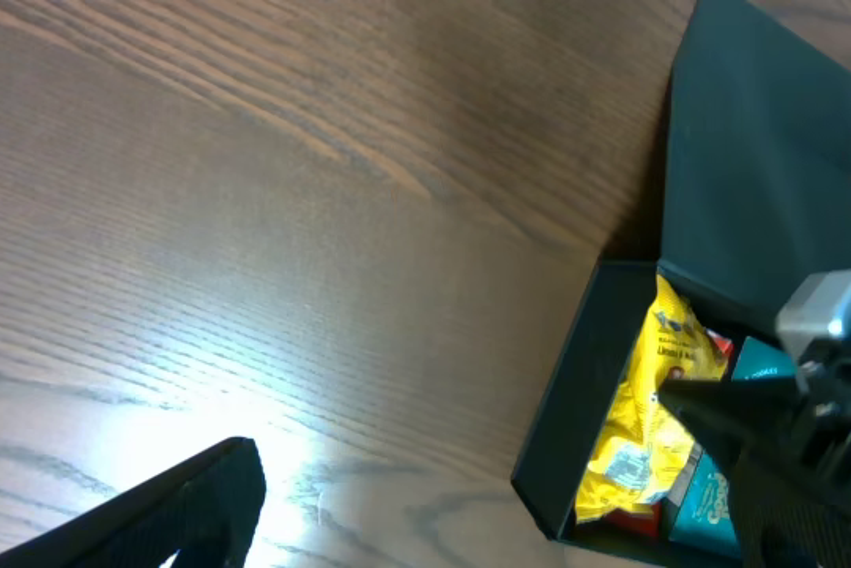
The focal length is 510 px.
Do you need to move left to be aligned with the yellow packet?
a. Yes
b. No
b
